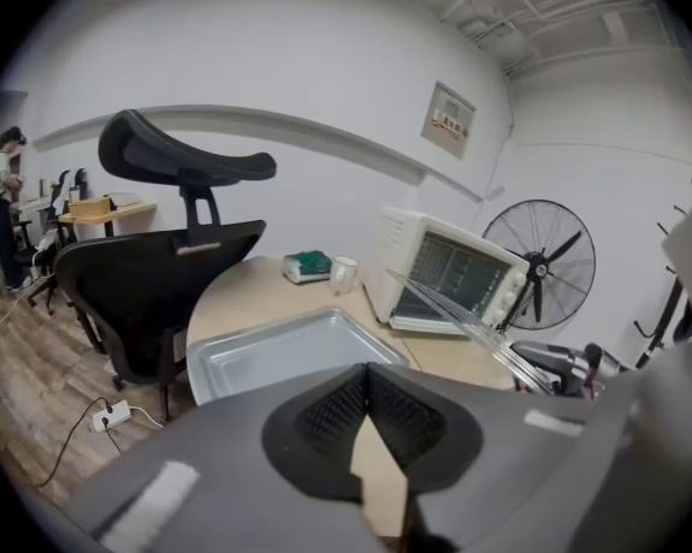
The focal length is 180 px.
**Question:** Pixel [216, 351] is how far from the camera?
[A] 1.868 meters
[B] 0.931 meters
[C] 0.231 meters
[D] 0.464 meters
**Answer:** C

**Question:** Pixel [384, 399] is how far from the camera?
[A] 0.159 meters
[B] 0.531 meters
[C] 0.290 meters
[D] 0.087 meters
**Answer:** D

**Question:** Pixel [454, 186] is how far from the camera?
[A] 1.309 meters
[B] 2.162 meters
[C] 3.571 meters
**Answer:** A

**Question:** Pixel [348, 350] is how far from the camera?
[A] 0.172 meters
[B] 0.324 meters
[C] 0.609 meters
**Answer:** B

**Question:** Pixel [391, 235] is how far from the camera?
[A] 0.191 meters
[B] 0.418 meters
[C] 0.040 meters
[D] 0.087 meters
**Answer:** B

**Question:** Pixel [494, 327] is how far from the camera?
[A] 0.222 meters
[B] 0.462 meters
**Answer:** B

